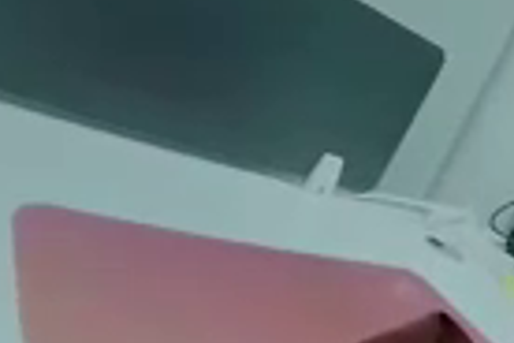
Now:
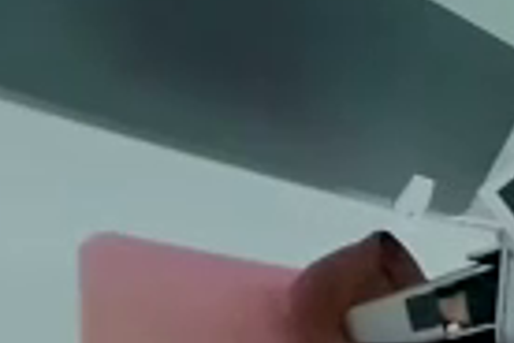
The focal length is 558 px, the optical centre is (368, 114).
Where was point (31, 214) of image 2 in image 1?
out of view
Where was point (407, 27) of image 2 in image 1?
[319, 17]
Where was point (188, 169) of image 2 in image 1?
[110, 149]
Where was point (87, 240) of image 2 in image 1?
[20, 211]
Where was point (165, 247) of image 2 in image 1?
[93, 220]
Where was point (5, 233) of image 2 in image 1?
out of view
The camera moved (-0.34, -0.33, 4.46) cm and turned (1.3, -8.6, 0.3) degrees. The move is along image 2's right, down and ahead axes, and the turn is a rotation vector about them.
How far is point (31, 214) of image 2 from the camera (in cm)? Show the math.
Same point in image 1: out of view, so can't triangulate
Depth ~ 33.4 cm
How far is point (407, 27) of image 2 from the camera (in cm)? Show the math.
Same point in image 1: (319, 17)
Lens distortion: small
Corrected for the turn = (319, 17) rotated by (-1.3, 8.6, -0.3) degrees = (402, 30)
Parallax in x = 402 - 407 = -5 px, too small to triangulate
Depth ~ 60.8 cm
